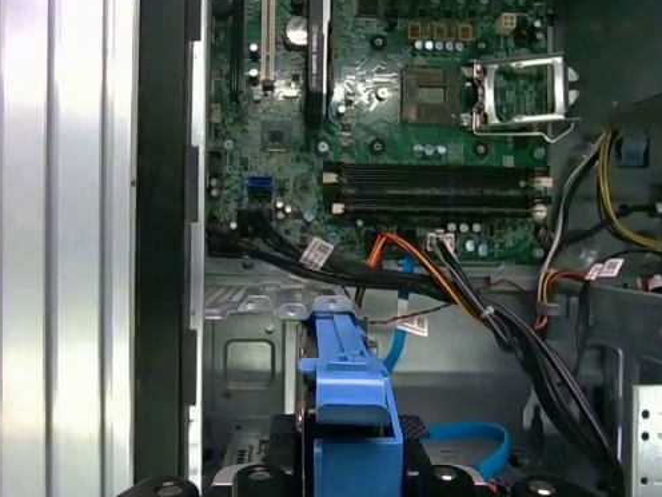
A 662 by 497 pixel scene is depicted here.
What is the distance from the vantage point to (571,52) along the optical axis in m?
0.369

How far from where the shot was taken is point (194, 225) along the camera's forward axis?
0.721 ft

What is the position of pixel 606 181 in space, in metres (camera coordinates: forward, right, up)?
(0.368, 0.189, 0.046)

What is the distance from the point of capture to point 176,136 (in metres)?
0.213

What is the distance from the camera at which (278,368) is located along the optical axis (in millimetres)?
388

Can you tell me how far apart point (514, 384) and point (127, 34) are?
39.0 centimetres

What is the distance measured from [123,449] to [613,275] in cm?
34.9

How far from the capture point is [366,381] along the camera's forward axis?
0.433ft

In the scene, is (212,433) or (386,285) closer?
(386,285)

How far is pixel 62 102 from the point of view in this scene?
1.236 feet

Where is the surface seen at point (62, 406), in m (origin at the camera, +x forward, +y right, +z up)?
(0.380, -0.197, -0.116)

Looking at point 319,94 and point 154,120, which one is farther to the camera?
point 319,94

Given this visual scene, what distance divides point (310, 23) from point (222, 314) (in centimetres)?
17.9

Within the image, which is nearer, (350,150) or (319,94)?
(319,94)

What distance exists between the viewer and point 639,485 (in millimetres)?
245

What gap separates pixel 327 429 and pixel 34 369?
1.078 ft

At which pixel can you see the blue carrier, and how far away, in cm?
(353, 380), 13.3 cm

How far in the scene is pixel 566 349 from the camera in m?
0.342
